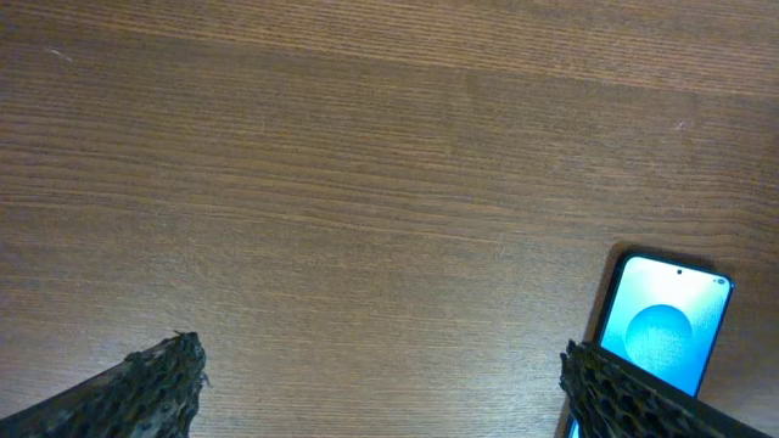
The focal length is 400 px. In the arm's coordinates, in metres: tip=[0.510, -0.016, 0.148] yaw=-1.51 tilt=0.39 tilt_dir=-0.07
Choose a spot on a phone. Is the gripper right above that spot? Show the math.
Phone: pixel (666, 296)
Where the gripper would land: (376, 254)
Offset right in the picture ~ 0.190 m
Offset up in the picture ~ -0.027 m
Picture right, in the arm's axes = (cos(yaw), sin(yaw)) = (cos(-1.51), sin(-1.51)) = (0.061, -0.998)
Picture up, in the arm's axes = (-sin(yaw), cos(yaw)) = (0.998, 0.061)
Move = offset right * picture right + offset up * picture up = 0.190 * (0.061, -0.998) + (-0.027) * (0.998, 0.061) = (-0.015, -0.191) m
Goal = tip + move = (0.510, -0.016) + (-0.015, -0.191) = (0.495, -0.207) m
Length of the move = sqrt((-0.015)**2 + (-0.191)**2) = 0.192 m
Lined up (within 0.02 m)? 0.192 >= 0.02, so no
